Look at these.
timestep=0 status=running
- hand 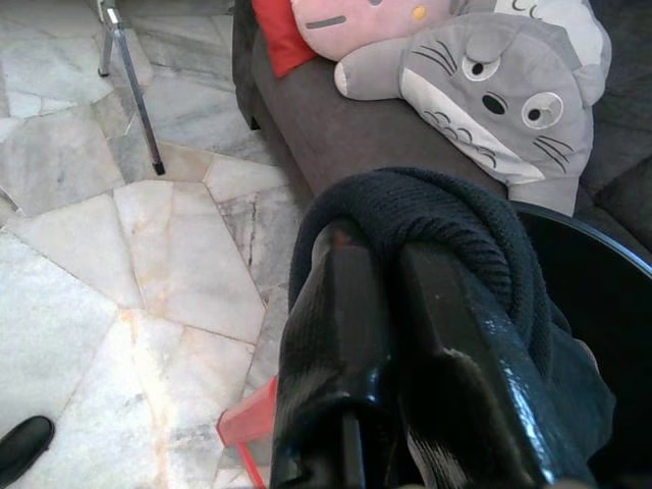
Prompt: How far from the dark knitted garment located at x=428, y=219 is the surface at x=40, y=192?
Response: 45.3 inches

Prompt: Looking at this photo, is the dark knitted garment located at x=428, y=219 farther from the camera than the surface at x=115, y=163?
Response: No

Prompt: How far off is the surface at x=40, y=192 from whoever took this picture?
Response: 38.6 inches

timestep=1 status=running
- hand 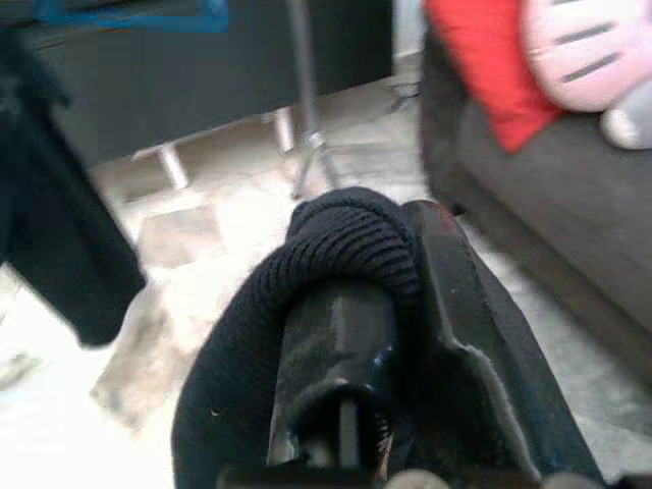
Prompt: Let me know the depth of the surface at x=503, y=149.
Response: 30.3 inches

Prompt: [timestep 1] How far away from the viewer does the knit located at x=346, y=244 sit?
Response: 2.4 inches

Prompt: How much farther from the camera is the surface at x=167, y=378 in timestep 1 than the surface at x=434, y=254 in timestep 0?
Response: 32.3 inches

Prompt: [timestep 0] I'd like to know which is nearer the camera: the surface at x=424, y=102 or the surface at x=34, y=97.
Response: The surface at x=424, y=102

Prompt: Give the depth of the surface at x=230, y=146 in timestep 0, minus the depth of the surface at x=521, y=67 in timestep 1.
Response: 20.0 inches

